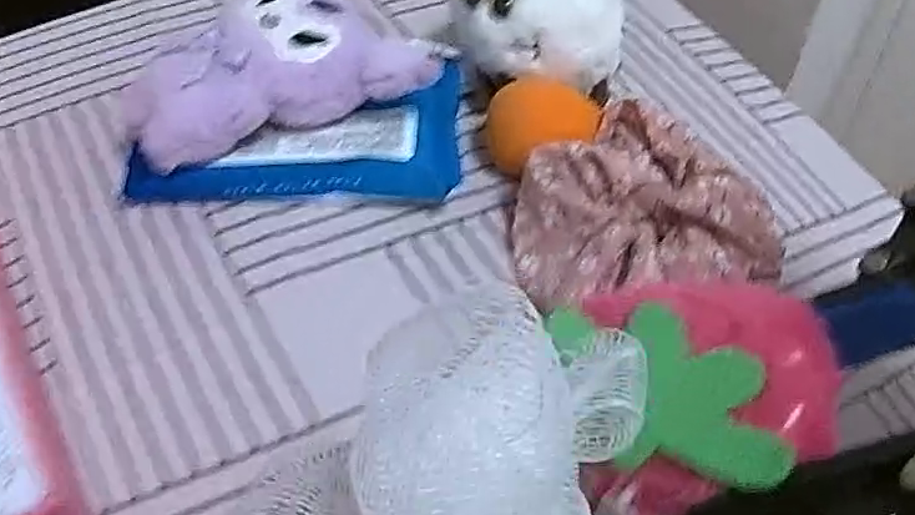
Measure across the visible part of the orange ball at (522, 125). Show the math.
Physical size: about 4.3 cm
Opposite edges: (486, 145), (583, 94)
Size in pixels = sqrt((583 - 486)^2 + (145 - 94)^2) = 110 px
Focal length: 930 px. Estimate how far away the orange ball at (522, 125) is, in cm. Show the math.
Depth = focal length * physical size / size in pixels = 930 * 4.3 / 110 = 36.4 cm
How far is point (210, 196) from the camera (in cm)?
33.8
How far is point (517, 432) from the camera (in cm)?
14.1
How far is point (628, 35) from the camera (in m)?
0.430
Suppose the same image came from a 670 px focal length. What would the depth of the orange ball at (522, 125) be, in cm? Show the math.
Depth = focal length * physical size / size in pixels = 670 * 4.3 / 110 = 26.2 cm
